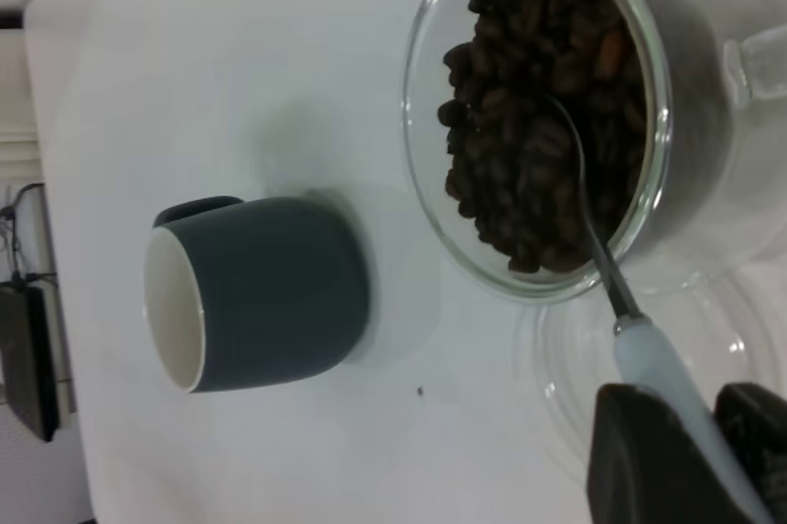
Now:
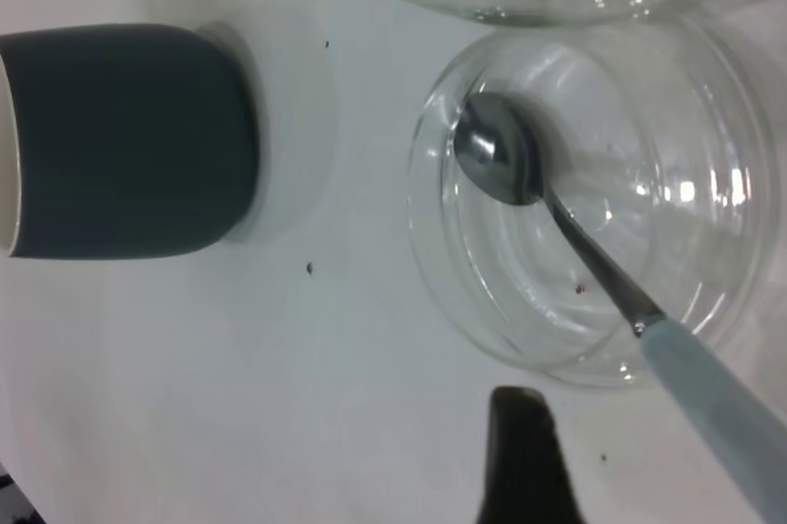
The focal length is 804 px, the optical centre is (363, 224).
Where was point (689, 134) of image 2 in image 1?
[721, 341]
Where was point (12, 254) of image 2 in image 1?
[192, 391]
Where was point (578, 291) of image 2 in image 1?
hidden
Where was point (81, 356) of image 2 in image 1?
[190, 440]
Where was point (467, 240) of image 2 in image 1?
[555, 390]
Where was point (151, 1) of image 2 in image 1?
[262, 160]
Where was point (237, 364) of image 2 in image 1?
[352, 463]
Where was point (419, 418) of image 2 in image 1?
[521, 522]
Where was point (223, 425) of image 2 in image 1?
[339, 512]
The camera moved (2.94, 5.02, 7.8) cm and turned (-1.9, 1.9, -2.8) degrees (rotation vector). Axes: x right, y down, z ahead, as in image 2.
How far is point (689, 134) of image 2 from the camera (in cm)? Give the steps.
In image 1: (721, 341)
Lens distortion: small
Without the rotation = (721, 341) rotated by (1.9, -1.9, 2.8) degrees = (683, 329)
Parallax in y = 329 - 134 = 195 px
Pixels from centre = 329 - 224 = 105 px
Depth = (focal length · move down - pixels from centre · move ahead) / parallax = (804 · 5.02 - 105 · 7.8) / 195 = (4036.08 - 819) / 195 = 3217.08 / 195 = 16.5 cm
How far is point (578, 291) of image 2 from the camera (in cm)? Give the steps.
In image 1: hidden, so can't triangulate
Depth ≈ 19.5 cm
